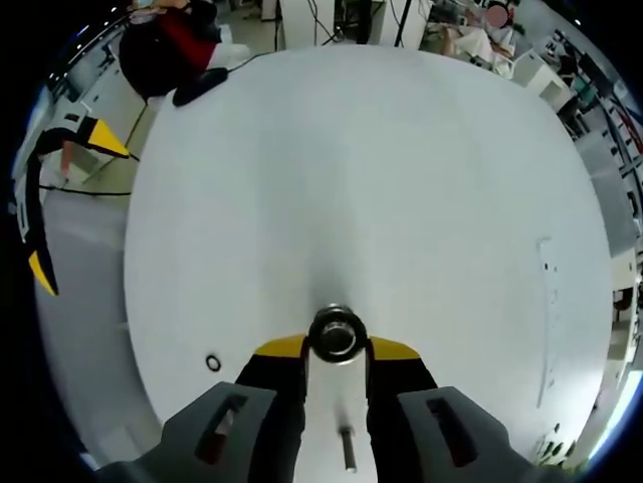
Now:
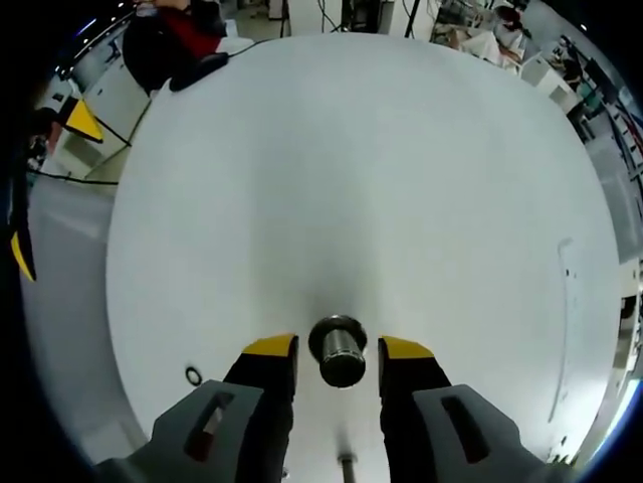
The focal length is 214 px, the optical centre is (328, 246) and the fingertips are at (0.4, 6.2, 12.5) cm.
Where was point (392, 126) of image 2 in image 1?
[379, 137]
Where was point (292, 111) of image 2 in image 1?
[289, 126]
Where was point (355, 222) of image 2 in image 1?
[346, 230]
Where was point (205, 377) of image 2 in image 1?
[224, 364]
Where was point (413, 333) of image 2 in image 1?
[399, 332]
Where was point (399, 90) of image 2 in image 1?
[386, 99]
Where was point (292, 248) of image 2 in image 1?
[294, 253]
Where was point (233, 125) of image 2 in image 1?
[237, 141]
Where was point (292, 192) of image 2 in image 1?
[291, 203]
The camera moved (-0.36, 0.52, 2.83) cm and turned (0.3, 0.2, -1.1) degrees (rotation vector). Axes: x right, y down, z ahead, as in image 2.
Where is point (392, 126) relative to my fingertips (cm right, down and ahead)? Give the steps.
Match in image 1: (379, 137)
Lens distortion: too large to triangulate
Depth by eye ≈ 17.9 cm
Right of the camera ≈ 6.2 cm
Down from the camera ≈ -11.7 cm
From the fingertips = (right, down, depth) - fingertips = (6.2, -11.7, 17.9) - (0.4, 6.2, 12.5) = (5.8, -17.9, 5.4) cm
Between the fingers? no
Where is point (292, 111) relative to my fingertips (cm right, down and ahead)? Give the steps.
Match in image 1: (289, 126)
Lens distortion: too large to triangulate
Depth by eye ≈ 18.3 cm
Right of the camera ≈ -3.6 cm
Down from the camera ≈ -13.6 cm
From the fingertips = (right, down, depth) - fingertips = (-3.6, -13.6, 18.3) - (0.4, 6.2, 12.5) = (-4.0, -19.8, 5.8) cm
Between the fingers? no
